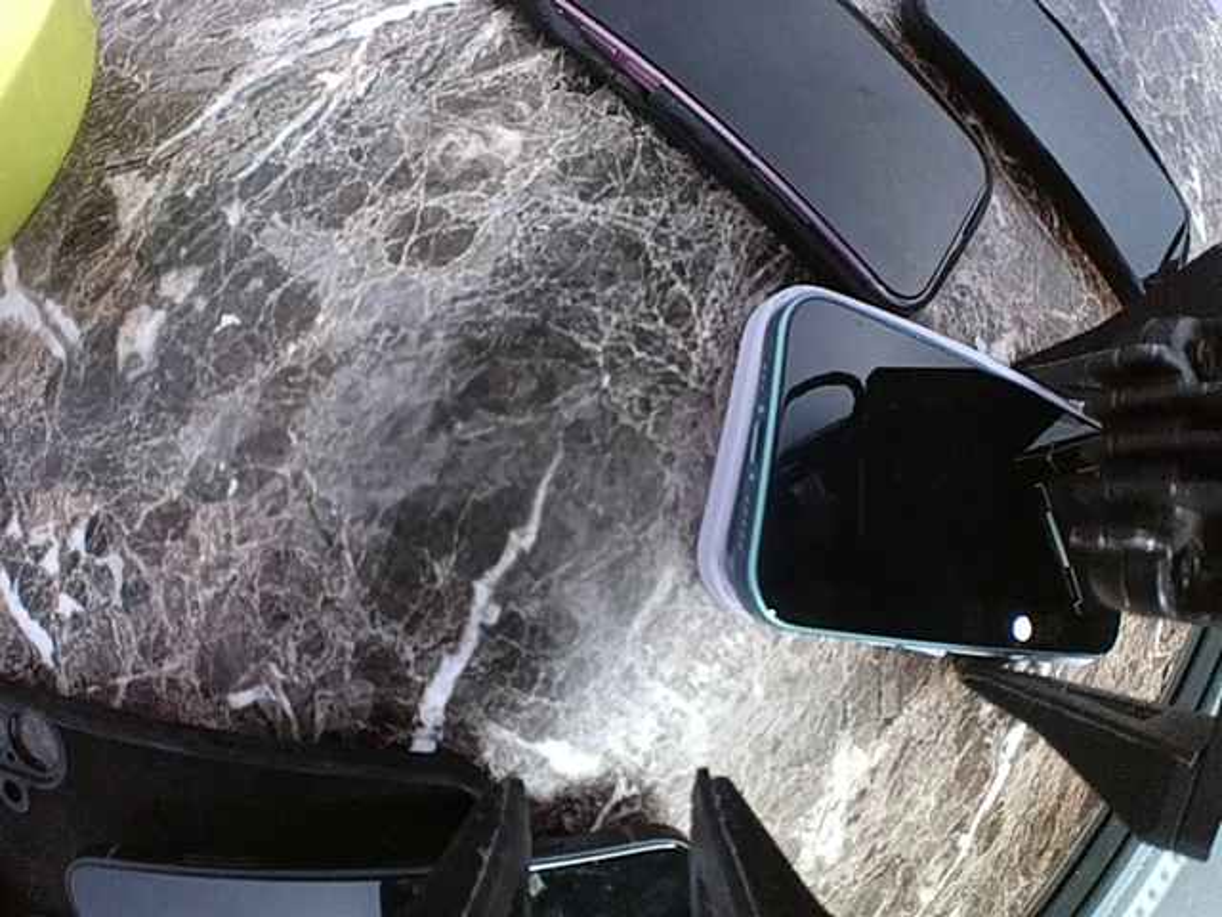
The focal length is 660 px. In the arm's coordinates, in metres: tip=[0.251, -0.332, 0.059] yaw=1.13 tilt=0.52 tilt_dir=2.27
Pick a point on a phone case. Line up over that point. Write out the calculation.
Phone case: at (659, 106)
Spot straight below the gripper: (561, 718)
Error right in the image ≈ 0.023 m
Error up in the image ≈ 0.137 m
Image right, in the arm's axes = (cos(yaw), sin(yaw)) = (cos(1.13), sin(1.13)) = (0.427, 0.904)
Image up, in the arm's axes = (-sin(yaw), cos(yaw)) = (-0.904, 0.427)
Move = error right × image right + error up × image up = 0.023 × (0.427, 0.904) + 0.137 × (-0.904, 0.427) = (-0.114, 0.079) m
Target = tip + move = (0.251, -0.332) + (-0.114, 0.079) = (0.137, -0.253) m
Length of the move = √((-0.114)² + 0.079²) = 0.139 m
Lined up already (within 0.02 m)? 0.139 ≥ 0.02, so no
